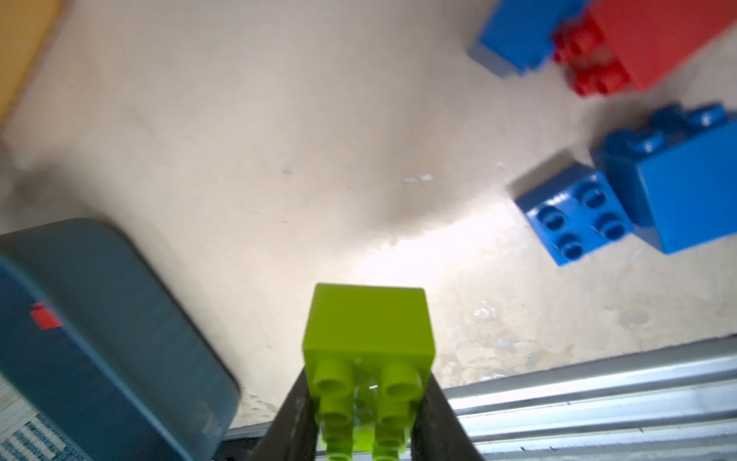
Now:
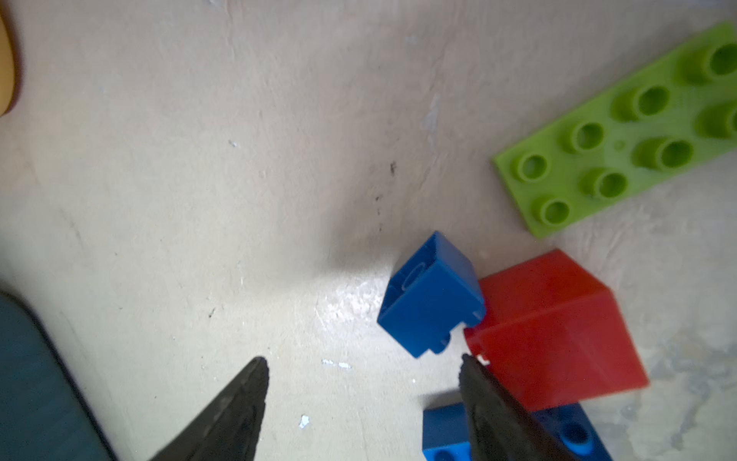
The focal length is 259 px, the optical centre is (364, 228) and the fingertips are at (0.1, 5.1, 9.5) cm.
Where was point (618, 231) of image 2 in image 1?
out of view
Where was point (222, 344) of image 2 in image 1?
[304, 200]
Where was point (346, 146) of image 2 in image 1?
out of view
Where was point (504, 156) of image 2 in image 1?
out of view
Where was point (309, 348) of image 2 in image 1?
[389, 173]
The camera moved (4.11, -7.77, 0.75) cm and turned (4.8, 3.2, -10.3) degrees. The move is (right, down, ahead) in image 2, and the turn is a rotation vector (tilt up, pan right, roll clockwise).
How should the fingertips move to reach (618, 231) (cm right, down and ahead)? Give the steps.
In image 1: out of view, so can't triangulate
Depth by eye ≈ 9.6 cm
Right of the camera = (x - centre x) * depth / focal length = (618 - 364) * 9.6 / 259 = 9.4 cm
Down from the camera = (y - centre y) * depth / focal length = (231 - 228) * 9.6 / 259 = 0.1 cm
From the fingertips = (right, down, depth) - fingertips = (9.4, 0.1, 9.6) - (0.1, 5.1, 9.5) = (9.3, -5.0, 0.1) cm
Between the fingers? no
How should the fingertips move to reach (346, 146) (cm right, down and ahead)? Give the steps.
In image 1: out of view, so can't triangulate
Depth by eye ≈ 11.1 cm
Right of the camera ≈ -0.7 cm
Down from the camera ≈ -3.3 cm
From the fingertips = (right, down, depth) - fingertips = (-0.7, -3.3, 11.1) - (0.1, 5.1, 9.5) = (-0.8, -8.4, 1.6) cm
Between the fingers? no
